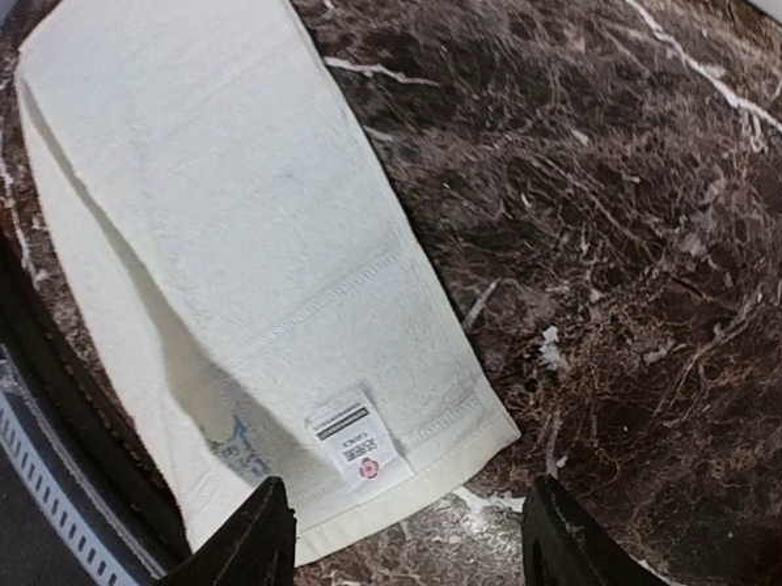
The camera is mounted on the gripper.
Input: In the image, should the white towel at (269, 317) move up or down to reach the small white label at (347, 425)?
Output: Down.
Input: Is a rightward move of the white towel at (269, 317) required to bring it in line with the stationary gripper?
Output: Yes.
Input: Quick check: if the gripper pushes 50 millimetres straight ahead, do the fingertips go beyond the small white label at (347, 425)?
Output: No.
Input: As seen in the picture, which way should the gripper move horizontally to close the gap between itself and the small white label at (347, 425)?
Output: Left.
